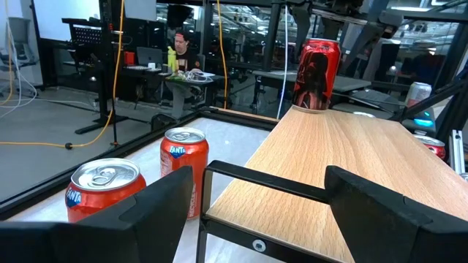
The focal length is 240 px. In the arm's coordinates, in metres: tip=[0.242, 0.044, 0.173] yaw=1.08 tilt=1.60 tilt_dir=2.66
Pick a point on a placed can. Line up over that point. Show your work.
Placed can: at (315, 66)
Where the gripper would land: (245, 241)
Gap right in the image ≈ 0.114 m
Gap up in the image ≈ 0.309 m
Image right, in the arm's axes = (cos(yaw), sin(yaw)) = (cos(1.08), sin(1.08)) = (0.471, 0.882)
Image up, in the arm's axes = (-sin(yaw), cos(yaw)) = (-0.882, 0.471)
Move = gap right × image right + gap up × image up = 0.114 × (0.471, 0.882) + 0.309 × (-0.882, 0.471) = (-0.219, 0.246) m
Target = tip + move = (0.242, 0.044) + (-0.219, 0.246) = (0.023, 0.290) m
Distance to move = √((-0.219)² + 0.246²) = 0.329 m
Lined up before moving (within 0.02 m)? 0.329 ≥ 0.02, so no
